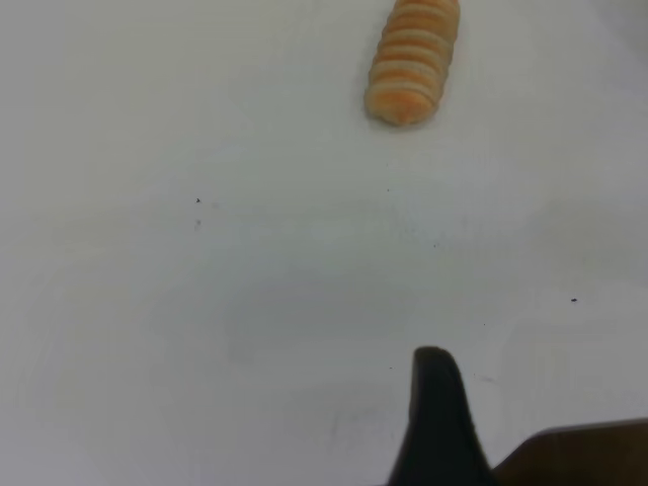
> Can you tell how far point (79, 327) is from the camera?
45.5cm
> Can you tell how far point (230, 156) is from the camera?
52.2cm
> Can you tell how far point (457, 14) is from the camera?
55.5cm
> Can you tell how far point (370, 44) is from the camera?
57.7cm
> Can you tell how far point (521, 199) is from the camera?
49.7cm
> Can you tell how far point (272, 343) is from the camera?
44.6cm
